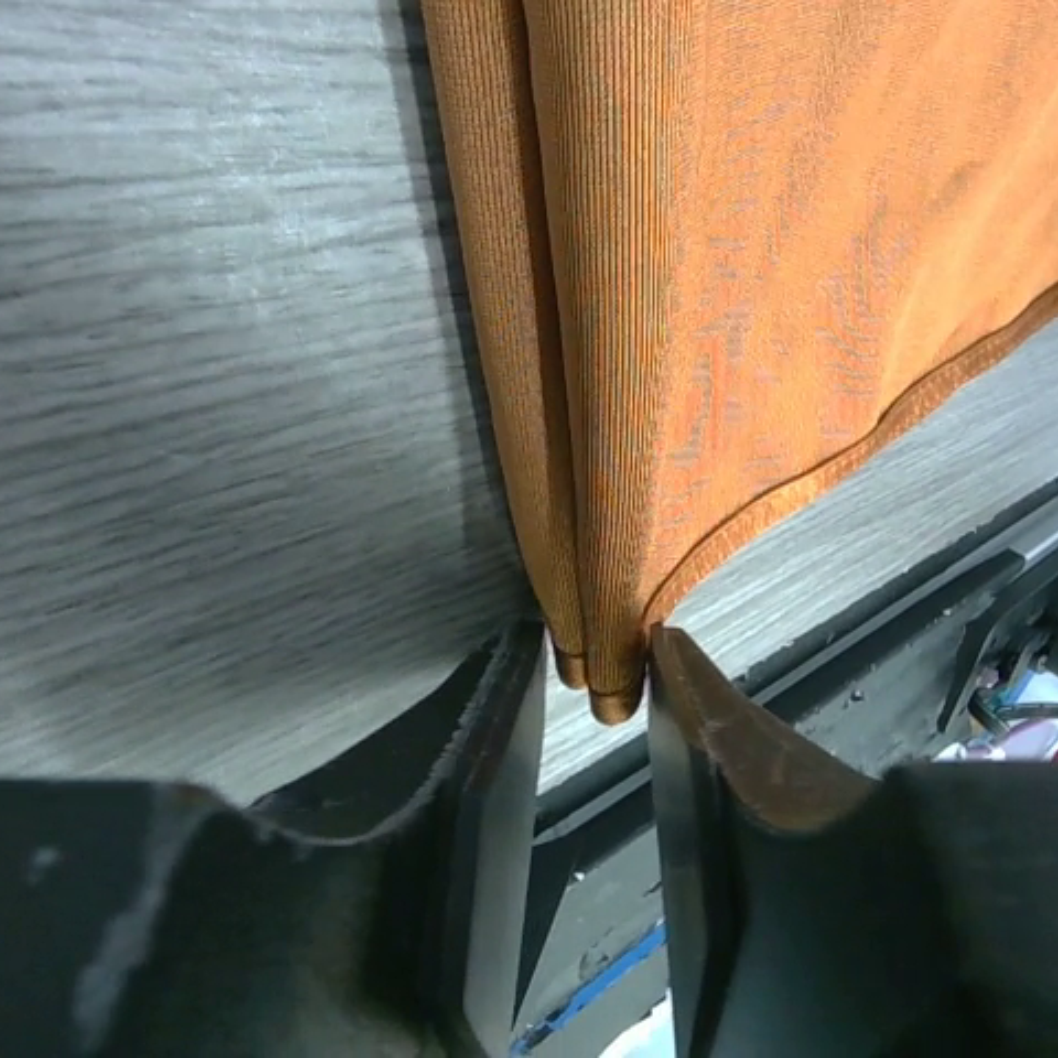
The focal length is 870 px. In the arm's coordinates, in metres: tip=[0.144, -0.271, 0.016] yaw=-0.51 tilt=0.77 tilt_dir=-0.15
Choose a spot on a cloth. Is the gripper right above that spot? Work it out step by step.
Cloth: pixel (759, 225)
Going straight down, the gripper lands at: (586, 639)
Offset right in the picture ≈ 0.041 m
Offset up in the picture ≈ 0.061 m
Picture right, in the arm's axes = (cos(yaw), sin(yaw)) = (cos(-0.51), sin(-0.51)) = (0.873, -0.488)
Picture up, in the arm's axes = (-sin(yaw), cos(yaw)) = (0.488, 0.873)
Move = offset right · picture right + offset up · picture up = 0.041 · (0.873, -0.488) + 0.061 · (0.488, 0.873) = (0.066, 0.033) m
New position = tip + move = (0.144, -0.271) + (0.066, 0.033) = (0.210, -0.238) m
Distance to move = √(0.066² + 0.033²) = 0.074 m
Lined up (within 0.02 m)? 0.074 ≥ 0.02, so no
